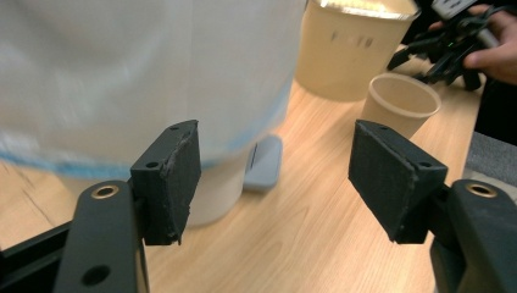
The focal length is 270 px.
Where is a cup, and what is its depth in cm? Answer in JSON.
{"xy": [402, 101], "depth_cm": 31.4}
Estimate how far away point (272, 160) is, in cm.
27.6
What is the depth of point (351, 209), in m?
0.276
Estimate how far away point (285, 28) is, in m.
0.139
